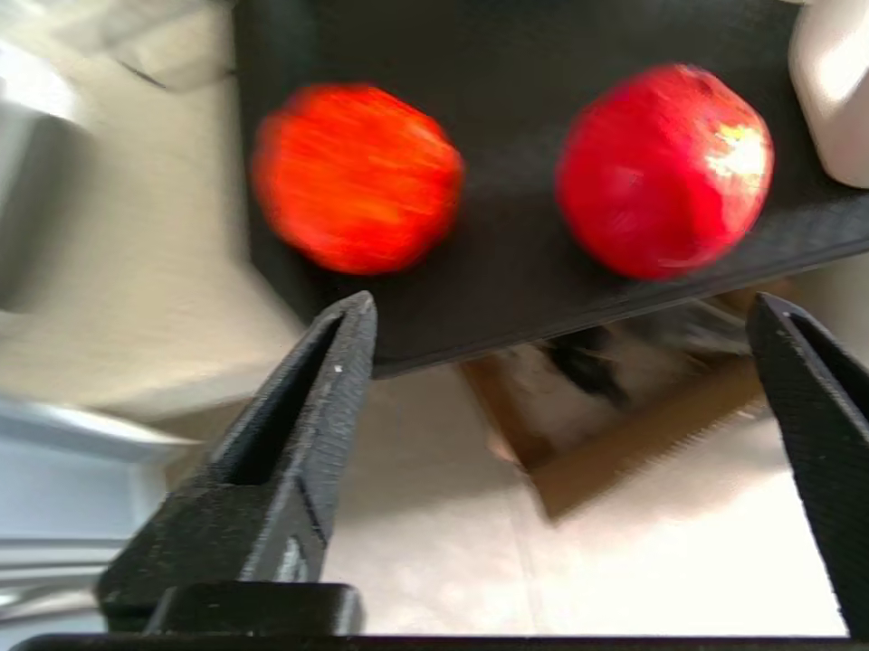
<question>To grasp the red fruit seen at x=668, y=156, what opening width is needed? In cm, please. Number only.</question>
<answer>8.2</answer>
